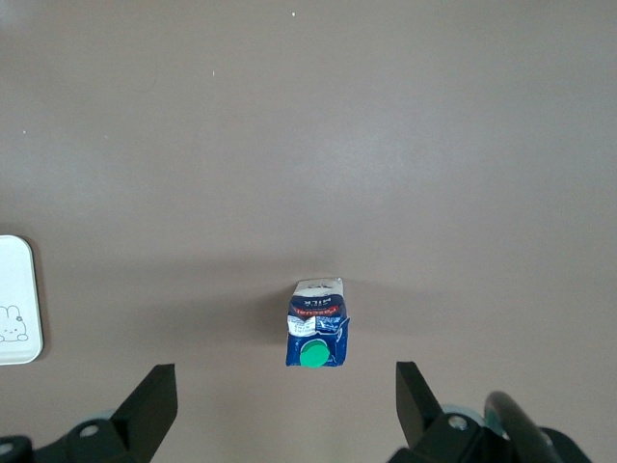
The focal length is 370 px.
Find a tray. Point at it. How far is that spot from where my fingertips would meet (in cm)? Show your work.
Where the fingertips would meet: pixel (286, 368), depth ~ 16.4 cm
Tray: pixel (14, 300), depth ~ 62.5 cm
Forward = object depth - fingertip depth = 62.5 - 16.4 = 46.1 cm
Right of the fingertips ~ -48.9 cm
Down from the fingertips ~ 5.4 cm
Total distance = sqrt(forward**2 + right**2 + down**2) = sqrt(46.1**2 + (-48.9)**2 + 5.4**2) = 67.4 cm
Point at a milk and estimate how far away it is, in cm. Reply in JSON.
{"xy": [315, 336], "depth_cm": 42.7}
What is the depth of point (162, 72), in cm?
59.4
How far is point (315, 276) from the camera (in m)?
0.621
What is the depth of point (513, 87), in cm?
58.8
